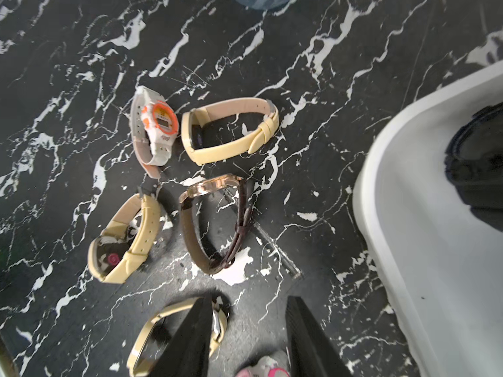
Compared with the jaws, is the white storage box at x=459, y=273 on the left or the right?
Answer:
right
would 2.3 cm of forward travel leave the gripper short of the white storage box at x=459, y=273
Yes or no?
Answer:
yes
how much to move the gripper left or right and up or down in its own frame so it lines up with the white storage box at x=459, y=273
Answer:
right 14.3 cm; down 3.3 cm
